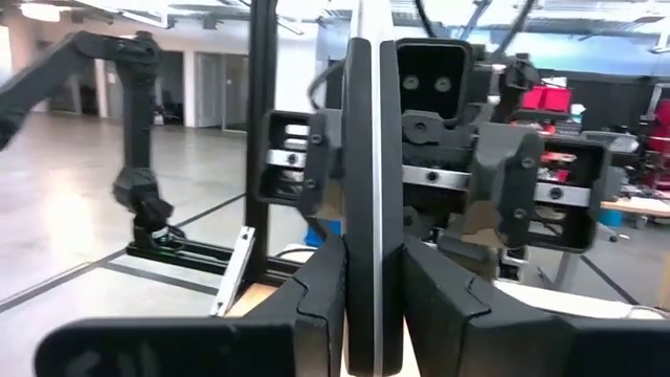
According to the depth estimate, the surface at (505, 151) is 0.15m from the camera.
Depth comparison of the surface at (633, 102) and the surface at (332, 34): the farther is the surface at (332, 34).
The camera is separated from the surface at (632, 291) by 2.43m.
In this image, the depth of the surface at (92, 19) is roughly 4.54m.
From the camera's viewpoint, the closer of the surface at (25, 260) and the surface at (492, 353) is the surface at (492, 353).
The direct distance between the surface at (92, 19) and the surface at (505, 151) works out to 6.01m.
